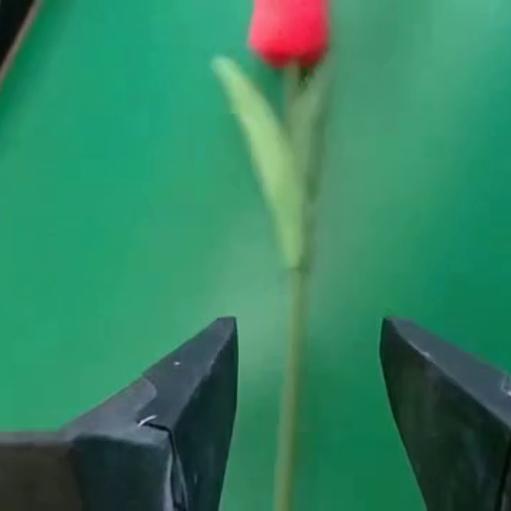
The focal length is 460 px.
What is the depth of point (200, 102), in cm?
24.2
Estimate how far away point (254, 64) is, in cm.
24.4
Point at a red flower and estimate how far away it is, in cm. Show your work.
Position in the image: (288, 23)
Edge pixels: (250, 33), (327, 33)
Span in the image = 327 − 250 = 77 px
Physical span ≈ 4.0 cm
Distance from the camera = focal length × physical span / span in the image = 460 × 4.0 / 77 = 23.9 cm
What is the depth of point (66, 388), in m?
0.21
